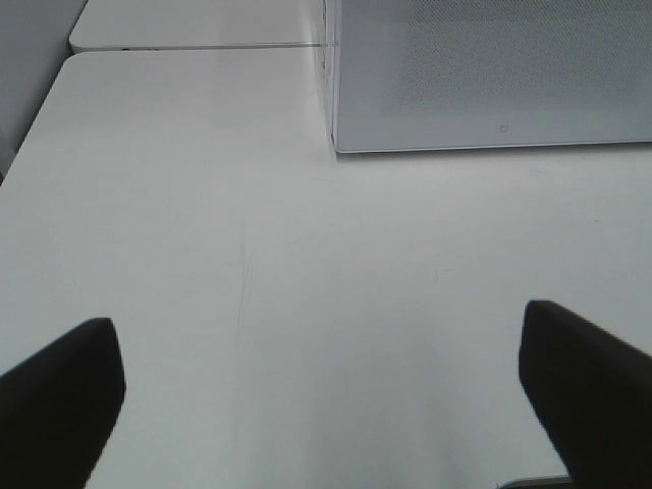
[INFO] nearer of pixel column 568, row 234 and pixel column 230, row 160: pixel column 568, row 234
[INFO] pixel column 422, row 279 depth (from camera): 43.8 cm
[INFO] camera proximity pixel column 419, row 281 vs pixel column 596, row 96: pixel column 419, row 281
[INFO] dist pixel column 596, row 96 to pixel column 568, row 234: 14.9 cm
